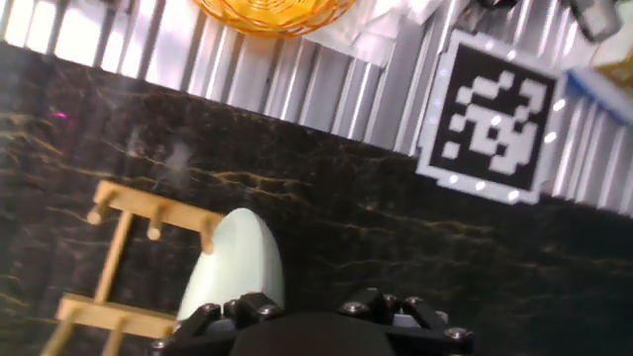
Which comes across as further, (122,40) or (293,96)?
(293,96)

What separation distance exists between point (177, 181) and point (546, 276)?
48.2 centimetres

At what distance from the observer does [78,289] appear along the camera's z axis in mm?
436

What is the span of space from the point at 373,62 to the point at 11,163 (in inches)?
14.66

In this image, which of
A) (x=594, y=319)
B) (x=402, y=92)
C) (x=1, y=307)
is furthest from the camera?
(x=594, y=319)

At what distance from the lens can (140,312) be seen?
0.445 m

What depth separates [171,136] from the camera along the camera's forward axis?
1.466ft

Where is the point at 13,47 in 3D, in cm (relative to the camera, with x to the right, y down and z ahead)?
(-27.5, -11.3, 40.1)

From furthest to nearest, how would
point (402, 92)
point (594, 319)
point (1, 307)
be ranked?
point (594, 319), point (402, 92), point (1, 307)

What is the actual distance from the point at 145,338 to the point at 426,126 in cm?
38.1

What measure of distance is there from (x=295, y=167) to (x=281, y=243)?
8.5 cm

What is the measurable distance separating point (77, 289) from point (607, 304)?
67.0cm

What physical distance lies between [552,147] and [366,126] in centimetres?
25.4

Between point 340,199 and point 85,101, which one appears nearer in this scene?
point 85,101

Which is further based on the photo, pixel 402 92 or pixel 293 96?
pixel 402 92

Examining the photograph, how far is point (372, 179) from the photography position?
51.3cm

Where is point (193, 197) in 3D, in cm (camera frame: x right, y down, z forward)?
(-12.9, 2.4, 45.9)

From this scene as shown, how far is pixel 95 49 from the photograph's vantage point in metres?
0.421

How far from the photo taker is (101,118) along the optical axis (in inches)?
16.82

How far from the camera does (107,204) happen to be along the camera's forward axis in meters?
0.387

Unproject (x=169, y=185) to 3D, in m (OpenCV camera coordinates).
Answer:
(-0.151, 0.012, 0.451)

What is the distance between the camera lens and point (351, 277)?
0.516m

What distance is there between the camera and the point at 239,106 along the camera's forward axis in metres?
0.465
